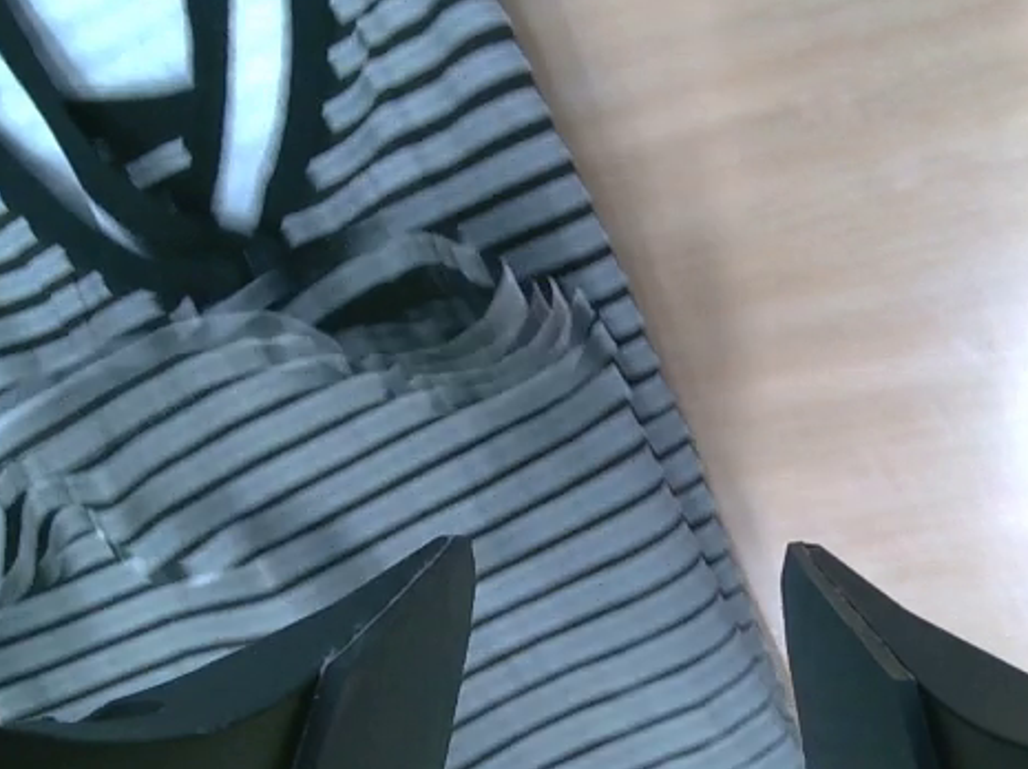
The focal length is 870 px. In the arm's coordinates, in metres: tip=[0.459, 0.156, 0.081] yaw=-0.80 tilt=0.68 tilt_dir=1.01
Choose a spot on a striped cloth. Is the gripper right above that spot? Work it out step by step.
Striped cloth: at (184, 471)
Spot straight below the gripper: (663, 496)
Gap right in the picture ≈ -0.103 m
Gap up in the picture ≈ 0.005 m
Picture right, in the arm's axes = (cos(yaw), sin(yaw)) = (cos(-0.80), sin(-0.80)) = (0.697, -0.717)
Picture up, in the arm's axes = (-sin(yaw), cos(yaw)) = (0.717, 0.697)
Move = gap right × picture right + gap up × picture up = -0.103 × (0.697, -0.717) + 0.005 × (0.717, 0.697) = (-0.068, 0.077) m
Target = tip + move = (0.459, 0.156) + (-0.068, 0.077) = (0.391, 0.233) m
Length of the move = √((-0.068)² + 0.077²) = 0.103 m
Lined up (within 0.02 m)? 0.103 ≥ 0.02, so no
